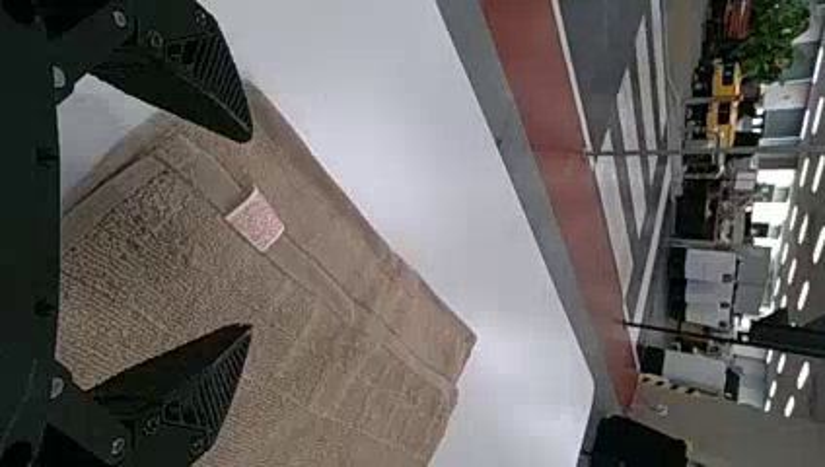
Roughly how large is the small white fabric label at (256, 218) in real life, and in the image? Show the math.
Physical size ≈ 2.6 cm
Endpoints: (242, 204), (276, 238)
Apparent size = √((276 - 242)² + (238 - 204)²) = 48 px
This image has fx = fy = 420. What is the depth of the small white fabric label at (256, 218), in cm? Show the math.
Depth = focal length × physical size / apparent size = 420 × 2.6 / 48 = 22.8 cm
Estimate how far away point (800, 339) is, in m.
3.820
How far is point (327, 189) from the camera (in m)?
0.256
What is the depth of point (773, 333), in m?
3.995
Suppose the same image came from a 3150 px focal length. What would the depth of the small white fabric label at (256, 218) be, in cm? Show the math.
Depth = focal length × physical size / apparent size = 3150 × 2.6 / 48 = 170.6 cm
